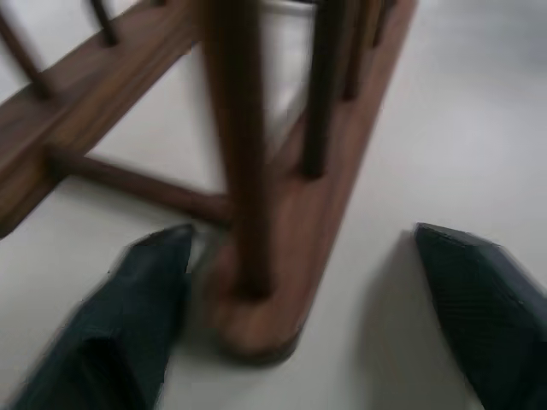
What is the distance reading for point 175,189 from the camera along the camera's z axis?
110 mm

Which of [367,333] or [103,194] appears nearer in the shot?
[367,333]

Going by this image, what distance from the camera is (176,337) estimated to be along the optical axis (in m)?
0.083

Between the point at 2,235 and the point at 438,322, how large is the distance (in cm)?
13.4

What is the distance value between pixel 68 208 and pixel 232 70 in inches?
3.86

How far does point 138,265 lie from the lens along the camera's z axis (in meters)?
0.071

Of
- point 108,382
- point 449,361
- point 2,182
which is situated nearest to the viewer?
point 108,382

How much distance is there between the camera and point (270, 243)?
2.68 inches

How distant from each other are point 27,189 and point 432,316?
0.132m

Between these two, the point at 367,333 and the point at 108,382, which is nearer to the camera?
the point at 108,382

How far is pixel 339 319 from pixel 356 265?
18 mm

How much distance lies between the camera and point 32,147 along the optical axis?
11.1 cm

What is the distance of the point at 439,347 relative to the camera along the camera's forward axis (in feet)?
0.279

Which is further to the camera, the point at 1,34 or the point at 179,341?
the point at 1,34

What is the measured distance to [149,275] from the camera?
7.1cm

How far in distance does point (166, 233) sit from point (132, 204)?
0.108ft

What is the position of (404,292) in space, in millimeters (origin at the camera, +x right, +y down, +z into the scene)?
(37, 24, 94)

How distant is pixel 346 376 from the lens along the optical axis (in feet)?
0.267

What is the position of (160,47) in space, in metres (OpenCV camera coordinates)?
(-0.054, -0.075, 0.157)

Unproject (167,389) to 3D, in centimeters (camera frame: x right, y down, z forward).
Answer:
(-2.5, 4.2, 7.7)

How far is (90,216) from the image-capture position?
111 mm

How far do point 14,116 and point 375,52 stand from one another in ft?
0.467

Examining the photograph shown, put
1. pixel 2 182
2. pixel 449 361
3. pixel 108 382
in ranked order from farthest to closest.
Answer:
pixel 2 182 > pixel 449 361 > pixel 108 382
